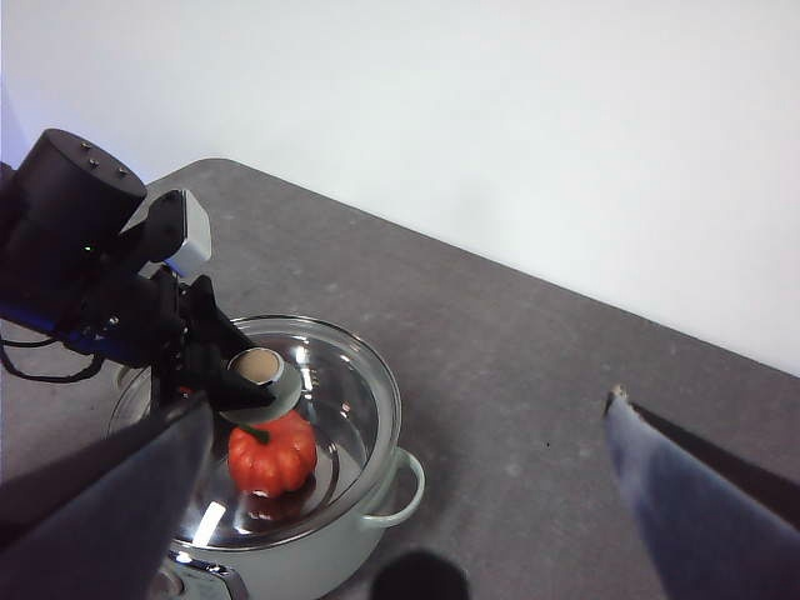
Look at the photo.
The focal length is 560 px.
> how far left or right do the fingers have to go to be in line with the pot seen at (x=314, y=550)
7.1 cm to the left.
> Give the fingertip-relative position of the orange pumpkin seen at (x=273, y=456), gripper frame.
11.8 cm to the left, 23.3 cm down and 29.2 cm forward.
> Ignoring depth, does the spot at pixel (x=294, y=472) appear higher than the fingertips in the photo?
No.
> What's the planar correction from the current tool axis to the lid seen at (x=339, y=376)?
6.9 cm to the left and 20.4 cm down.
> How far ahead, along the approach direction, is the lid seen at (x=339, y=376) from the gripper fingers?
37.9 cm.
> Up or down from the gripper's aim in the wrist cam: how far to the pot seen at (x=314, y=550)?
25.9 cm down.
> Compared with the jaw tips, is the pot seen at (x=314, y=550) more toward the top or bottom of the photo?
Bottom.
